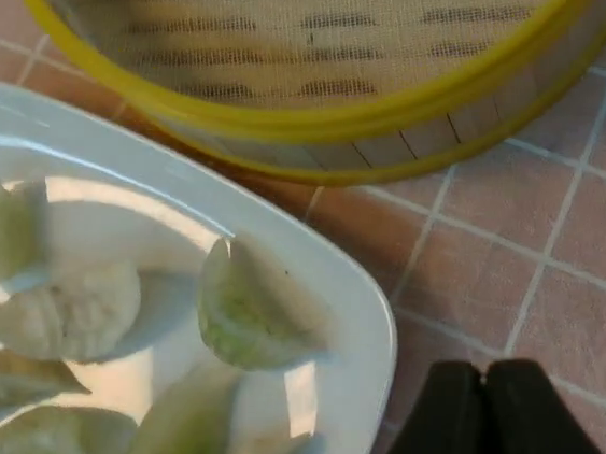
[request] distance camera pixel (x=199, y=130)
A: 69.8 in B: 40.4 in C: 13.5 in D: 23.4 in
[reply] C
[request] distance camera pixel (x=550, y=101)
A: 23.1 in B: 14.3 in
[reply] B
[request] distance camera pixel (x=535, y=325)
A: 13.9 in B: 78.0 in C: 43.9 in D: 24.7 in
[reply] A
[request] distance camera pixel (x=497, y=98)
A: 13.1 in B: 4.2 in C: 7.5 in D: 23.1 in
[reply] A
